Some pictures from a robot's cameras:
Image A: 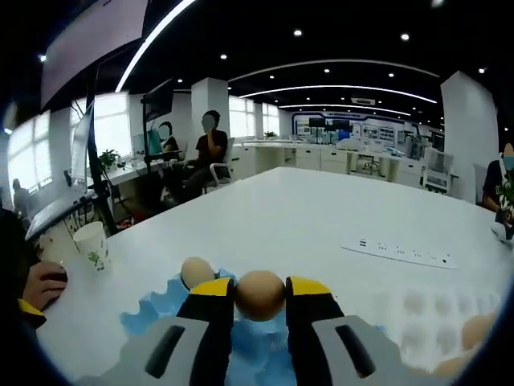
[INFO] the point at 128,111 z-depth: 284.4 cm
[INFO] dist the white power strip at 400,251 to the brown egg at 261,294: 29.6 cm
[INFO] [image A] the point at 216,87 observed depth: 346.1 cm
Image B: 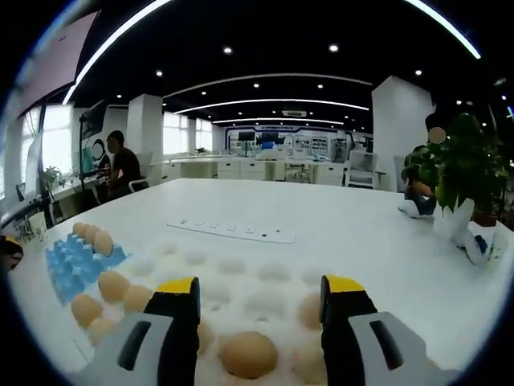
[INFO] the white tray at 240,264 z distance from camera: 20.6 cm
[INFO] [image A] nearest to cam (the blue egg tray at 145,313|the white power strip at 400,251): the blue egg tray
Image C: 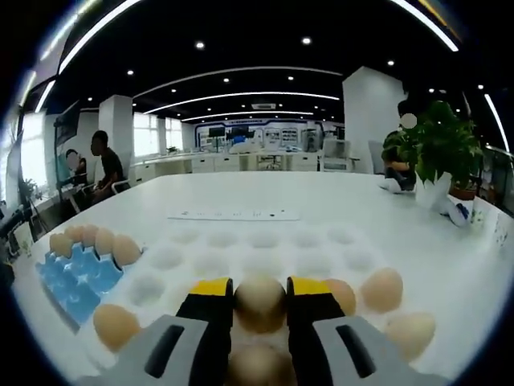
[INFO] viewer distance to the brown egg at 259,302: 8.7 cm
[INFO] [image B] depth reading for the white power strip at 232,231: 35.3 cm
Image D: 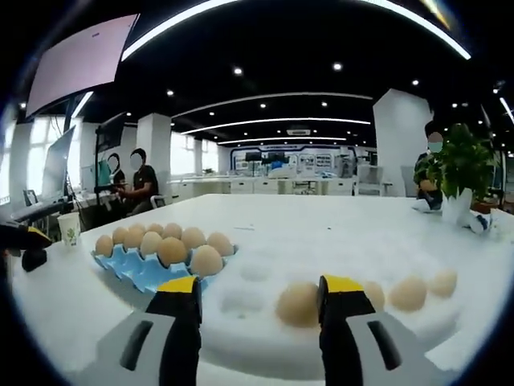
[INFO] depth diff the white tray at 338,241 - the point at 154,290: 12.4 cm
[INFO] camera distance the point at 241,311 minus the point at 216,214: -44.4 cm
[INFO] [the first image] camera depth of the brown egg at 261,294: 9.1 cm
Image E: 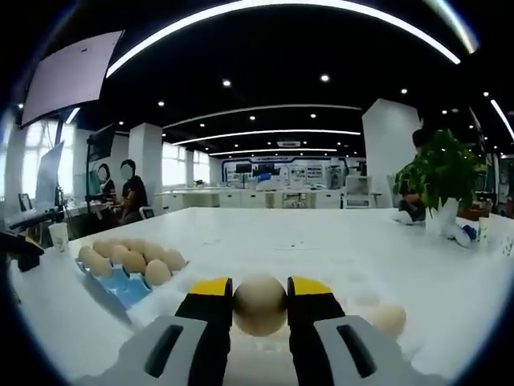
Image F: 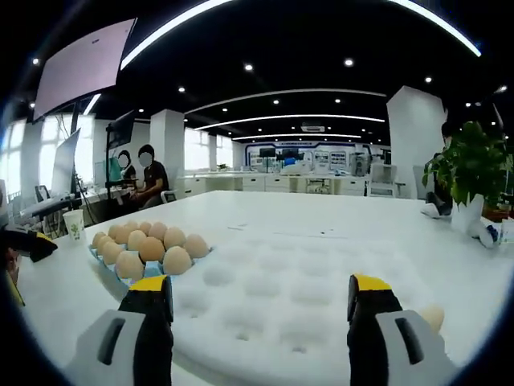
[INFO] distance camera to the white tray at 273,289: 15.6 cm
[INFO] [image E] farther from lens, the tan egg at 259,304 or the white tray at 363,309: the white tray
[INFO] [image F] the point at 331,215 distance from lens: 50.6 cm
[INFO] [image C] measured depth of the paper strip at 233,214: 36.7 cm
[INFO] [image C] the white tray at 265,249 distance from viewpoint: 19.6 cm
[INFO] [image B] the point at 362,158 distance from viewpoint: 232.8 cm
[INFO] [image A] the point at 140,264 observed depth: 23.1 cm
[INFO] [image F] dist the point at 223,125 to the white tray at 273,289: 603.0 cm
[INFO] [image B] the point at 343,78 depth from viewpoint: 272.6 cm
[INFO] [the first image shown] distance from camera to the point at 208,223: 37.8 cm
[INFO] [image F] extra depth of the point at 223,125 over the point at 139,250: 521.6 cm
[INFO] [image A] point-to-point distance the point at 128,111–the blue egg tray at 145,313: 472.4 cm
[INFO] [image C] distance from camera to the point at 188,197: 49.6 cm
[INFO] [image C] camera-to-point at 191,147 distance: 573.8 cm
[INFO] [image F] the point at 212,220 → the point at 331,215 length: 37.2 cm
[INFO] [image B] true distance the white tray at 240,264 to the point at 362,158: 281.7 cm
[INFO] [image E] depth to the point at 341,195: 258.9 cm
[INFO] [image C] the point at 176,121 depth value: 533.1 cm
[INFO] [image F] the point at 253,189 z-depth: 277.6 cm
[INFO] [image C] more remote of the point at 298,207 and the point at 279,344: the point at 298,207
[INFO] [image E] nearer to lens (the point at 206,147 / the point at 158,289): the point at 158,289
